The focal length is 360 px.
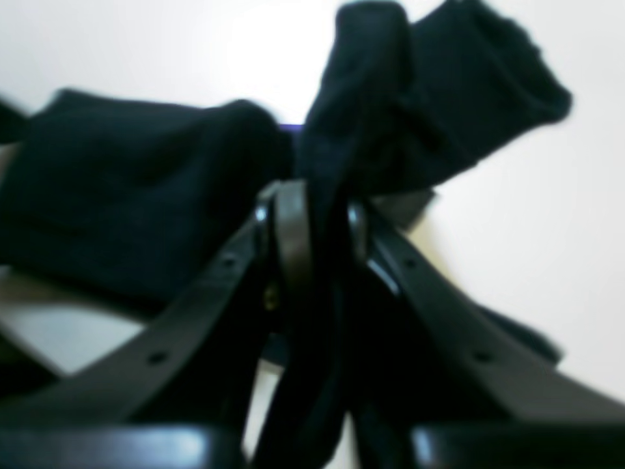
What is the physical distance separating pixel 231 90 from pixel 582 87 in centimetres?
23.4

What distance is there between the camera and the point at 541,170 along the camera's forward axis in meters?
0.208

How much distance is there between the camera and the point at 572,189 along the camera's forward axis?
0.202 m

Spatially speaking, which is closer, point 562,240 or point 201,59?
point 562,240

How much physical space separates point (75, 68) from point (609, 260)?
0.414 meters

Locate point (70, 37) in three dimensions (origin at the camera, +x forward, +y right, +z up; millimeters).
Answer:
(317, -212, 173)

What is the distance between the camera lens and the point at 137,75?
0.291 metres

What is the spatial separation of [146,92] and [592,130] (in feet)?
1.025

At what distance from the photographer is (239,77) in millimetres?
268

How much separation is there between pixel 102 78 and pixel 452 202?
29.3cm

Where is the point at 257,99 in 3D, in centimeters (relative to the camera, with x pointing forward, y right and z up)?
(26.0, -4.0, 9.8)

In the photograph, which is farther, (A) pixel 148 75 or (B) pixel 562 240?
(A) pixel 148 75

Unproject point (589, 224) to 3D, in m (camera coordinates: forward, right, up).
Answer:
(0.196, 0.157, 0.006)

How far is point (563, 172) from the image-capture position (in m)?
0.205

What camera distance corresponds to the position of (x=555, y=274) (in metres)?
0.193

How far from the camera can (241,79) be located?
0.267m

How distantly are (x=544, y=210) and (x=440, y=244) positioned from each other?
0.206 feet

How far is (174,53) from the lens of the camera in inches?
11.30

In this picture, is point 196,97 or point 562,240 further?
point 196,97

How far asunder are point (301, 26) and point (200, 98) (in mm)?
93

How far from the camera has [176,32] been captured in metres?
0.292
